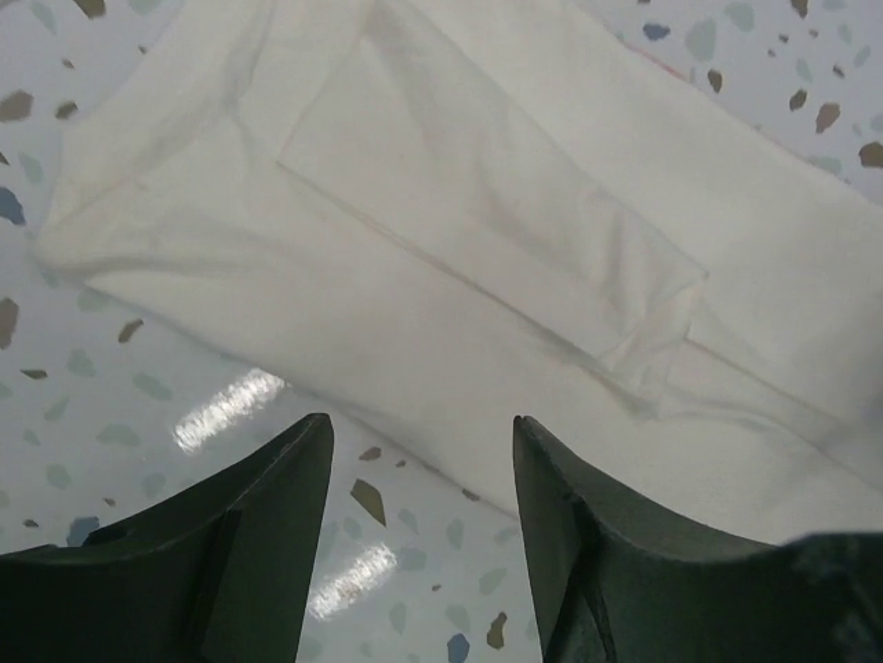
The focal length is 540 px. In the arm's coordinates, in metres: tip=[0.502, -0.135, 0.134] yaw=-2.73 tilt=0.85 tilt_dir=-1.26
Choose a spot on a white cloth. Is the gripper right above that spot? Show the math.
White cloth: pixel (455, 214)
Where the gripper would land: (402, 384)
Offset right in the picture ≈ 0.026 m
Offset up in the picture ≈ 0.086 m
Picture right, in the arm's axes = (cos(yaw), sin(yaw)) = (cos(-2.73), sin(-2.73)) = (-0.916, -0.400)
Picture up, in the arm's axes = (-sin(yaw), cos(yaw)) = (0.400, -0.916)
Move = offset right × picture right + offset up × picture up = 0.026 × (-0.916, -0.400) + 0.086 × (0.400, -0.916) = (0.011, -0.089) m
Goal = tip + move = (0.502, -0.135) + (0.011, -0.089) = (0.513, -0.224) m
Length of the move = √(0.011² + (-0.089)²) = 0.090 m
Lined up (within 0.02 m)? 0.090 ≥ 0.02, so no
